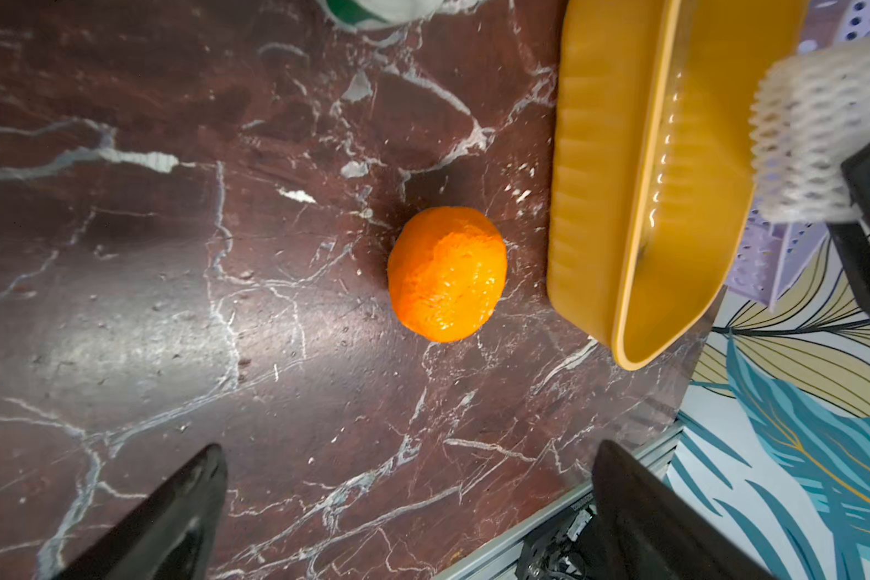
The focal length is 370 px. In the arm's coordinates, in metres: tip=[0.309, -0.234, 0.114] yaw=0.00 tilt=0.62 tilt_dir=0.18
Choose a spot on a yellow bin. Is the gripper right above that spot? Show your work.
Yellow bin: pixel (629, 277)
Going straight down, the gripper lands at: (288, 301)
Offset right in the picture: about 0.162 m
Offset up in the picture: about -0.006 m (as if seen from straight overhead; perspective puts the point's pixel above the landing spot)
Picture right, in the arm's axes = (cos(yaw), sin(yaw)) = (cos(0.00), sin(0.00)) = (1.000, 0.000)
Picture up, in the arm's axes = (-sin(yaw), cos(yaw)) = (0.000, 1.000)
Move = offset right * picture right + offset up * picture up = 0.162 * (1.000, 0.000) + (-0.006) * (0.000, 1.000) = (0.162, -0.006) m
Target = tip + move = (0.309, -0.234) + (0.162, -0.006) = (0.471, -0.240) m
Distance to move = sqrt(0.162^2 + (-0.006)^2) = 0.162 m
Lined up (within 0.02 m)? 0.162 >= 0.02, so no
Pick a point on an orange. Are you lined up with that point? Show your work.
Orange: pixel (449, 254)
Going straight down, the gripper lands at: (288, 301)
Offset right in the picture: about 0.058 m
Offset up in the picture: about 0.022 m
Picture right, in the arm's axes = (cos(yaw), sin(yaw)) = (cos(0.00), sin(0.00)) = (1.000, 0.000)
Picture up, in the arm's axes = (-sin(yaw), cos(yaw)) = (0.000, 1.000)
Move = offset right * picture right + offset up * picture up = 0.058 * (1.000, 0.000) + 0.022 * (0.000, 1.000) = (0.058, 0.022) m
Target = tip + move = (0.309, -0.234) + (0.058, 0.022) = (0.367, -0.212) m
Distance to move = sqrt(0.058^2 + 0.022^2) = 0.062 m
Lined up (within 0.02 m)? 0.062 >= 0.02, so no
